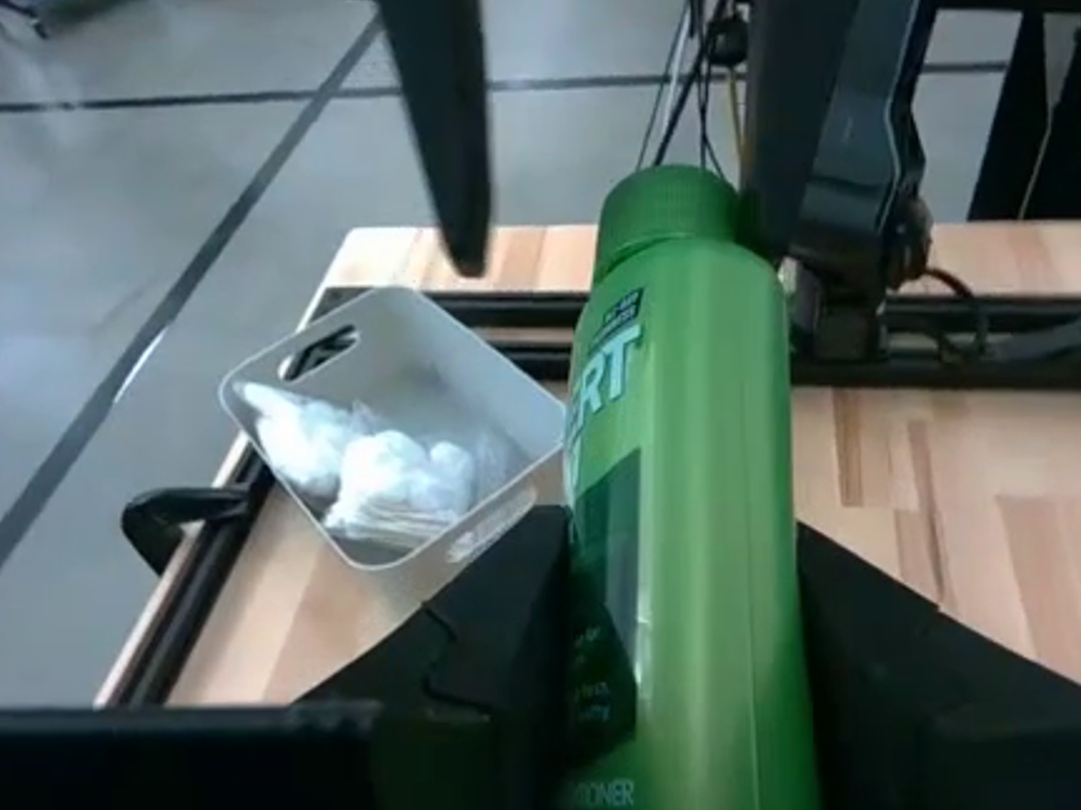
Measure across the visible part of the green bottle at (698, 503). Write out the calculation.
Physical size ≈ 2.4 cm
Opposite edges: (569, 503), (791, 503)
Size in the image = 791 - 569 = 222 px
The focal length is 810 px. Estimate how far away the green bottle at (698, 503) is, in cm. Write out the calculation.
Distance from the camera = focal length × physical size / size in the image = 810 × 2.4 / 222 = 8.8 cm
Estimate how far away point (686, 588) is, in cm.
7.6
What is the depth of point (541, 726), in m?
0.08
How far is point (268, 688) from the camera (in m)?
0.43
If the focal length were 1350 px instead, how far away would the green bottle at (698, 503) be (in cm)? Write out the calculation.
Distance from the camera = focal length × physical size / size in the image = 1350 × 2.4 / 222 = 14.6 cm
